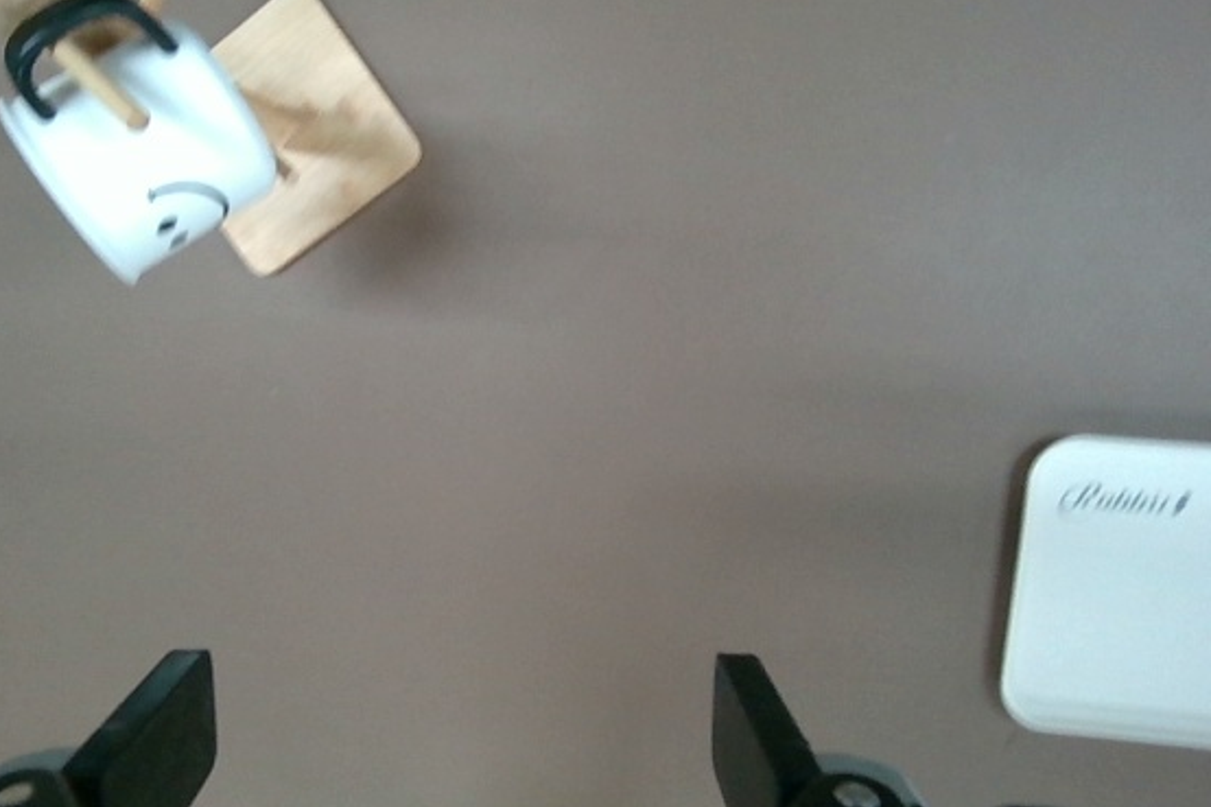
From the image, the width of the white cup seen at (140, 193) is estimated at 9 cm.
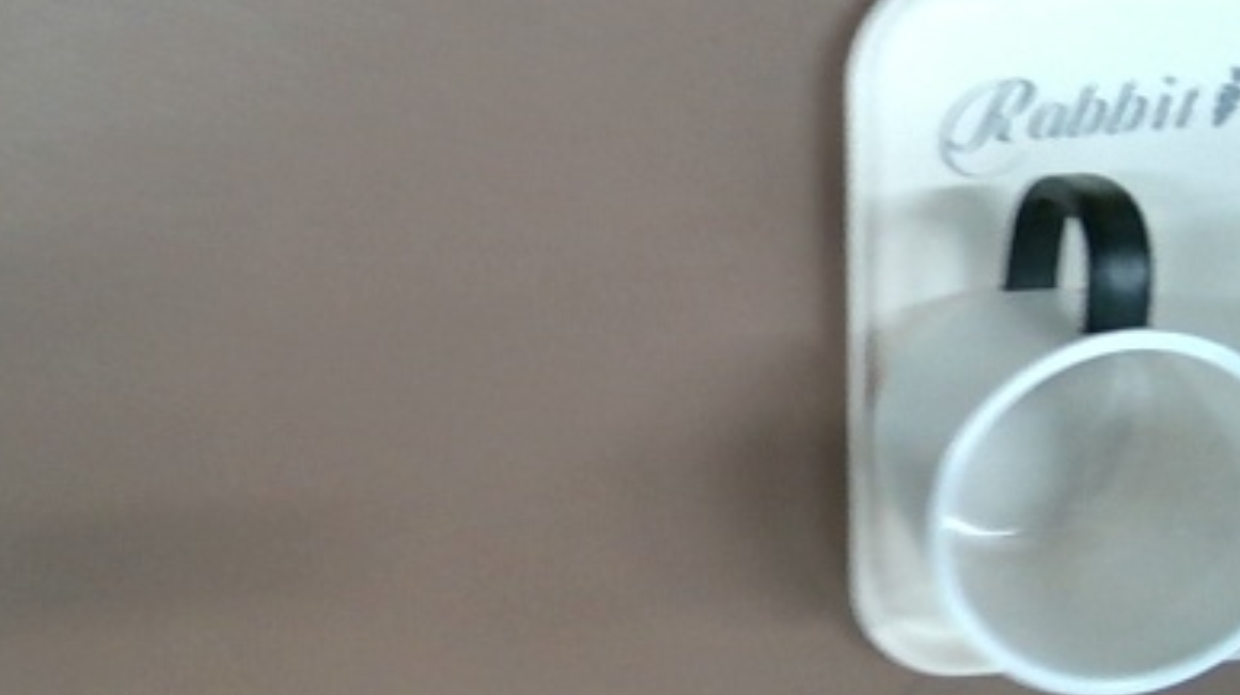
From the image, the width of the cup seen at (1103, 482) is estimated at 9 cm.
